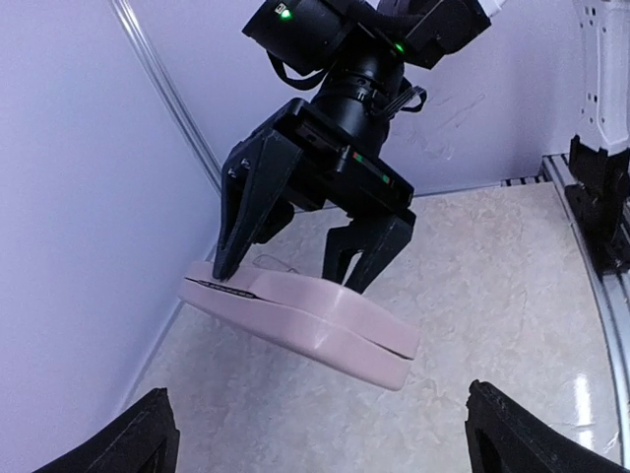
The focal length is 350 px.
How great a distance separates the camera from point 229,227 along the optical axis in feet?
0.596

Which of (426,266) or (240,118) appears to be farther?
(240,118)

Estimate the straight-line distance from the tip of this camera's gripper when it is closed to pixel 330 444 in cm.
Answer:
31.8

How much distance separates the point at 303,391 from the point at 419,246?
0.286 meters

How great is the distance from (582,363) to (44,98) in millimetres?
873

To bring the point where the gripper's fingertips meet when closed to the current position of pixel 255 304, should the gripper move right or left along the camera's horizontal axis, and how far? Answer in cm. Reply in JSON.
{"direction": "left", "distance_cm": 2.6}

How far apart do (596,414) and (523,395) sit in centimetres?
9.0

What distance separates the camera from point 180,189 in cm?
73.8

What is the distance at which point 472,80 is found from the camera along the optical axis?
0.540 m

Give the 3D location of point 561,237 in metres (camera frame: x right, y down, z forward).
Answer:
(0.369, 0.001, 0.433)

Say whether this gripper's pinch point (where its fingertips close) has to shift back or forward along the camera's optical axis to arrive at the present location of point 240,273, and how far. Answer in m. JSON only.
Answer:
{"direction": "forward", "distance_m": 0.072}

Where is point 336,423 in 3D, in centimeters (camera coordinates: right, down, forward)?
(2.4, 21.9, 37.2)

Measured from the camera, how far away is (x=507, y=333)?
370mm

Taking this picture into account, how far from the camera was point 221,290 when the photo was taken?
0.172 m

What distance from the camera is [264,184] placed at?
16.8cm

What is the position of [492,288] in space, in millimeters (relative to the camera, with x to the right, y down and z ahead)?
(240, 69, 428)

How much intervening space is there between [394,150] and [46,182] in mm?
655

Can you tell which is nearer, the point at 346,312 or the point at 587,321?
the point at 346,312

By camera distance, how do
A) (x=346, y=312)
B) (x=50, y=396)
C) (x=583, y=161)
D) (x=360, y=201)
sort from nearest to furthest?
(x=346, y=312) → (x=360, y=201) → (x=583, y=161) → (x=50, y=396)

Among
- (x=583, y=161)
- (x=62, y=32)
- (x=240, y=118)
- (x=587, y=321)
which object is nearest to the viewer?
(x=587, y=321)

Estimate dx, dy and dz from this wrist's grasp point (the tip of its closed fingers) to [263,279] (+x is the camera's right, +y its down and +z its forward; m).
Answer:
(-0.024, -0.033, 0.054)

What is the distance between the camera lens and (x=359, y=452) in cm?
33.2

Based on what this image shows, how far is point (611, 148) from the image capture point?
1.006 ft

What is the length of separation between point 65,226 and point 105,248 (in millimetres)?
92

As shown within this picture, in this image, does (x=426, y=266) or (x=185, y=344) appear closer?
(x=426, y=266)

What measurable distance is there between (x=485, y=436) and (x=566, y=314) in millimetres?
376

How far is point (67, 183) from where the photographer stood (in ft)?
1.602
